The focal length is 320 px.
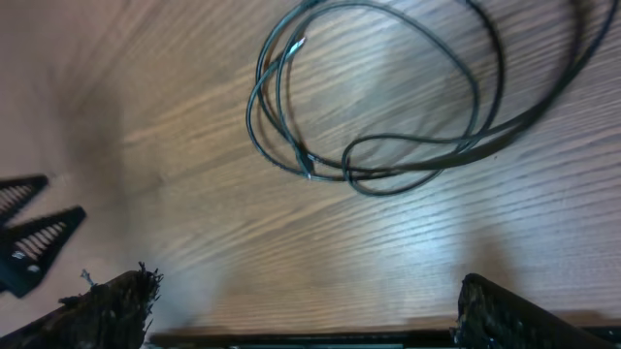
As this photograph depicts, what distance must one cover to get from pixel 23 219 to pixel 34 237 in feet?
1.46

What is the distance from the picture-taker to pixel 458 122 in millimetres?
268

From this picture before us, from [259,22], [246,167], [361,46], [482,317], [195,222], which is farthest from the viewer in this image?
[195,222]

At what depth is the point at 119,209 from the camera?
50.0 cm

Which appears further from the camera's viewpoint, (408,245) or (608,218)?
(408,245)

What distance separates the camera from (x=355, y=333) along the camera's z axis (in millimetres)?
435

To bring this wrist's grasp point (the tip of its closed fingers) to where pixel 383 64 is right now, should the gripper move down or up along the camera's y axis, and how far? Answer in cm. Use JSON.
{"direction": "up", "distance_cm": 12.8}

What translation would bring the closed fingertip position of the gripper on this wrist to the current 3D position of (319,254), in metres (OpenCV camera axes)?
(0.015, 0.067, 0.297)

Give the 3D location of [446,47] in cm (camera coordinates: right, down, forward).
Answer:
(10.9, -9.8, 24.6)

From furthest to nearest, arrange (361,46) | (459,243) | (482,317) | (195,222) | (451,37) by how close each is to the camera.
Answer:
(195,222), (459,243), (361,46), (451,37), (482,317)

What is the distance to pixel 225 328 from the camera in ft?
1.79

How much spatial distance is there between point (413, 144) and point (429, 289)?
0.581 ft

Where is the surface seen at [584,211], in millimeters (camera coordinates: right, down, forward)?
(235, 33, 264)

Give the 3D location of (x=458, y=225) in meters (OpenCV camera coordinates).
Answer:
(0.149, 0.052, 0.310)

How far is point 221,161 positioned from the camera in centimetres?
38.0

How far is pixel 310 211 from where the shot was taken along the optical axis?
0.37 metres

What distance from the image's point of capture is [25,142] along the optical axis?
50.9 cm

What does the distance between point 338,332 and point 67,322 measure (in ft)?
1.45

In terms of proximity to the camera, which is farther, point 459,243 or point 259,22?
point 459,243

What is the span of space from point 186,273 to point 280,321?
0.17 metres

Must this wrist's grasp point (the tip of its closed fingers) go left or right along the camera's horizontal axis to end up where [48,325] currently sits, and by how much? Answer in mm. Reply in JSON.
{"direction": "left", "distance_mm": 51}

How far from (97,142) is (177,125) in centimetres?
15.7

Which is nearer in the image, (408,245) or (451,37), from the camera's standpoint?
(451,37)

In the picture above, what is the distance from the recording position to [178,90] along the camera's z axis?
35.6 centimetres

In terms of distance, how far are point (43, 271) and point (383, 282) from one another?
354mm

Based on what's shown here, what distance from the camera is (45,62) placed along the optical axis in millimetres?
412

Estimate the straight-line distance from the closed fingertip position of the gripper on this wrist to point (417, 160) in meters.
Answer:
0.23
